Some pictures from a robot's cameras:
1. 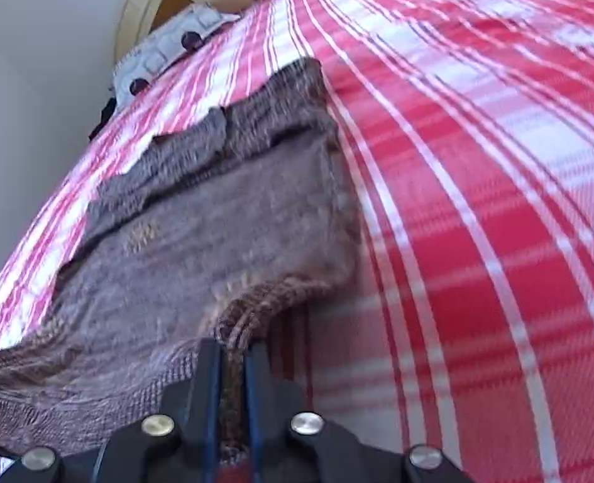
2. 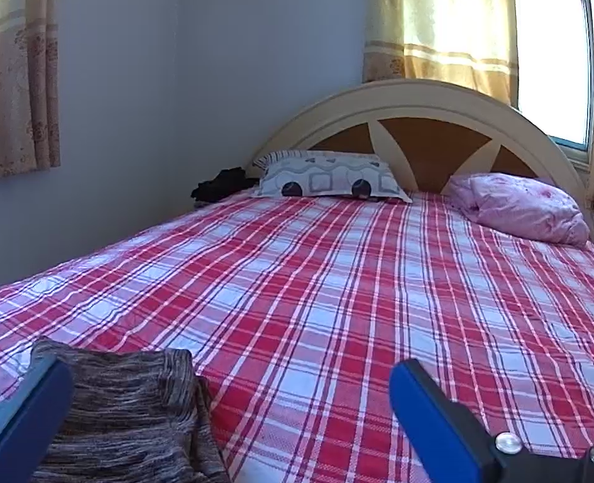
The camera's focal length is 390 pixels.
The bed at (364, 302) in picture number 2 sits 67.7 cm from the camera.
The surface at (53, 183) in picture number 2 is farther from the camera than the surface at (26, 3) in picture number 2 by 44.8 cm.
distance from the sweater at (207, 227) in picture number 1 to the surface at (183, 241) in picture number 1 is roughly 2.9 cm
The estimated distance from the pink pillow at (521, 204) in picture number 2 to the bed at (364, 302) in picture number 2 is 98.4 cm.
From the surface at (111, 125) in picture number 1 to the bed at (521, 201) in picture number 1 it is 131.4 cm.
